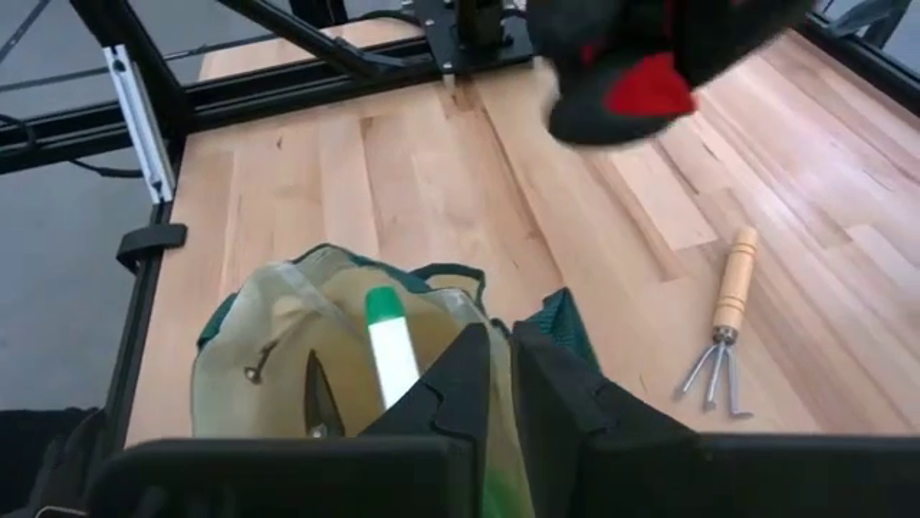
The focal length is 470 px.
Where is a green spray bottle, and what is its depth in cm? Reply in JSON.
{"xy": [381, 343], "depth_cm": 16.9}
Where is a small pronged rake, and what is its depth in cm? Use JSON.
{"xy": [719, 338], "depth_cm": 32.3}
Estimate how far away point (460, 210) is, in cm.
42.4
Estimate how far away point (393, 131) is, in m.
0.502
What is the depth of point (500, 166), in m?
0.454
